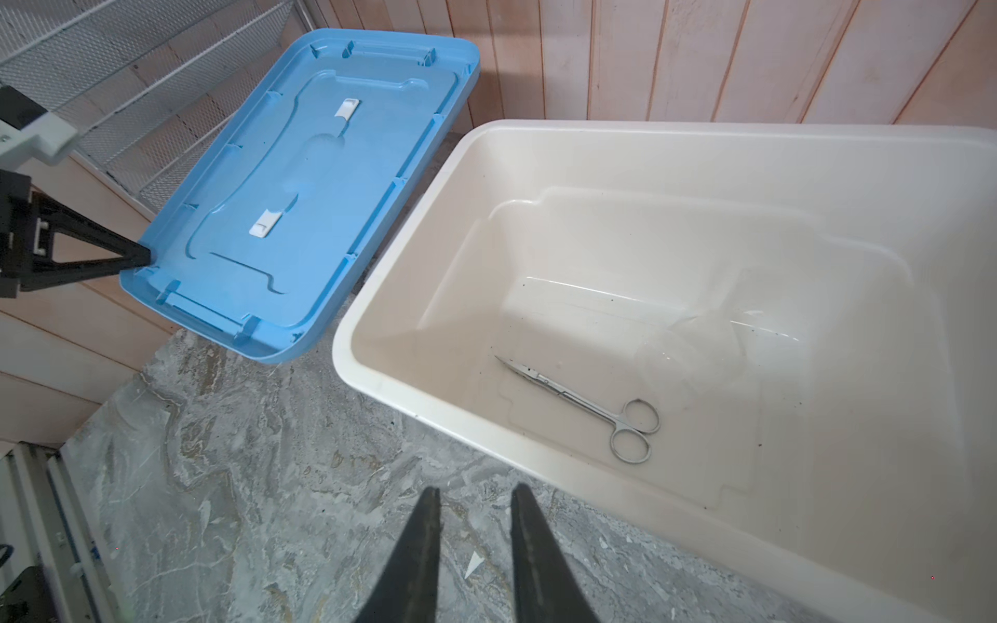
Operator: How far is the white tub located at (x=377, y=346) displaced sideways from the gripper fingers (mm)? Roughly is fine. Count right as positive.
Robot: -62
Operator: How far is the scissors displaced sideways from the gripper fingers (mm)? Roughly is fine. Positive means right.
Robot: +113
